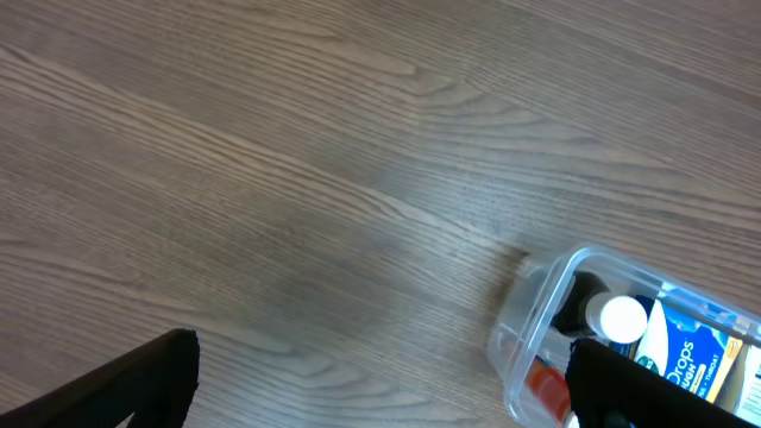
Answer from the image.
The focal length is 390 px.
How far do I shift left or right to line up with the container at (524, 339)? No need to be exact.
right: 10 cm
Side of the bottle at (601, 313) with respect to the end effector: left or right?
right
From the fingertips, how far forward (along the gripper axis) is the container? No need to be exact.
13 cm
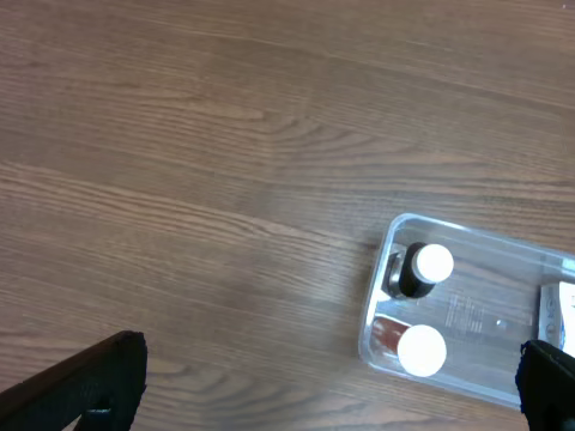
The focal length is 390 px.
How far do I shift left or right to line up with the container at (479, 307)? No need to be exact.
right: 16 cm
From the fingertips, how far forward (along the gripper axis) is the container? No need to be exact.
26 cm
